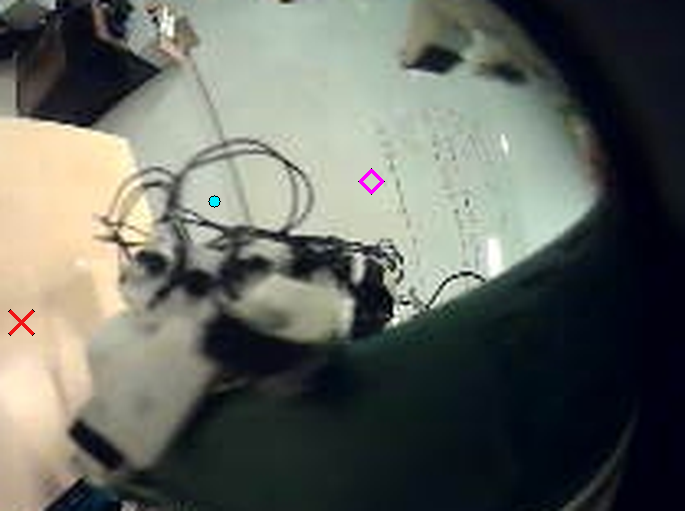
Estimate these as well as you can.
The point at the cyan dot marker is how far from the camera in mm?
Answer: 1030 mm.
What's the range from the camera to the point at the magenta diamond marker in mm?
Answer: 1072 mm.
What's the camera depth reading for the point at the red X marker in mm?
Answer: 139 mm.
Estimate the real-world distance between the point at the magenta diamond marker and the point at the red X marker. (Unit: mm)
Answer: 1158 mm.
